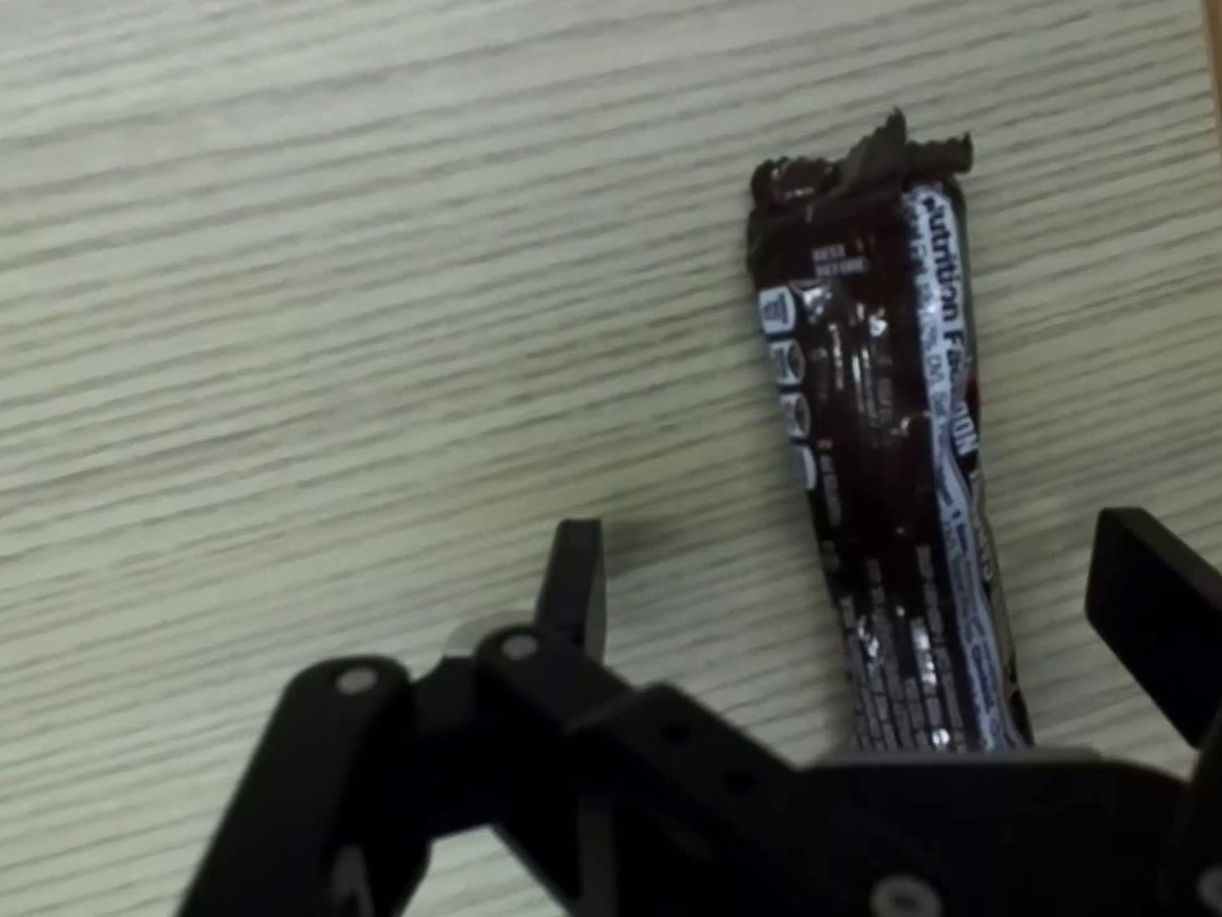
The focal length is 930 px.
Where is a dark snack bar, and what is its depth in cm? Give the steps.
Pixel: (889, 484)
Edge pixels: (789, 446), (979, 426)
Size in the image = sqrt((979 - 789)**2 + (446 - 426)**2) = 191 px
Physical size ~ 3.0 cm
Distance from the camera = focal length * physical size / size in the image = 930 * 3.0 / 191 = 14.6 cm
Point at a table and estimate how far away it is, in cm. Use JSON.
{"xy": [297, 419], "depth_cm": 15.9}
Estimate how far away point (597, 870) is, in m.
0.099
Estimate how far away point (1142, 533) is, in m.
0.144
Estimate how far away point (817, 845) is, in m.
0.075
